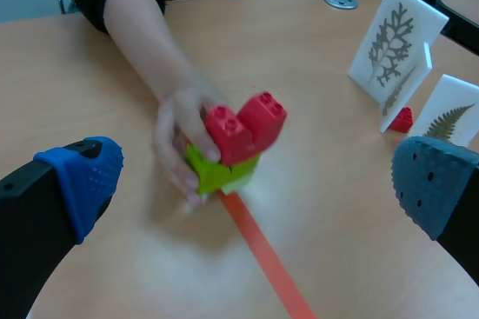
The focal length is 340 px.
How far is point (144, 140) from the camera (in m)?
0.399
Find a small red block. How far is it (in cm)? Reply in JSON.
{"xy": [402, 122], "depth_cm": 45.4}
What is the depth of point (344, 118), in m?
0.465
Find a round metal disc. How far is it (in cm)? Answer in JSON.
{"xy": [342, 1], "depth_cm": 70.9}
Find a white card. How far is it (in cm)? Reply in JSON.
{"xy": [458, 108], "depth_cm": 39.5}
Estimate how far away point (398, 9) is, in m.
0.439
